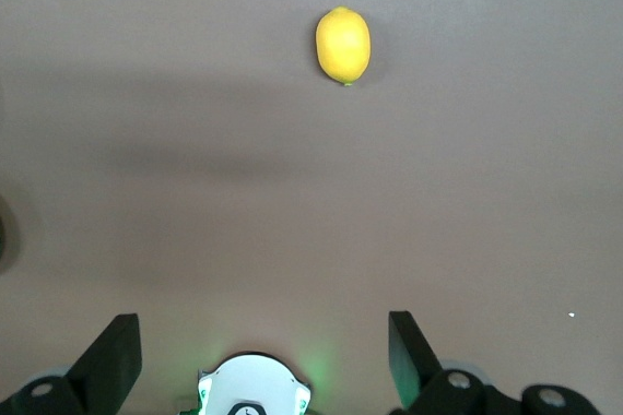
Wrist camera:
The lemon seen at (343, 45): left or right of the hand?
right
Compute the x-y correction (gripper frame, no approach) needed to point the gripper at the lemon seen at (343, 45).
2.8 inches right / 6.2 inches up
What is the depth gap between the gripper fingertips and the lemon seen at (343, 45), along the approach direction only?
13.3 inches
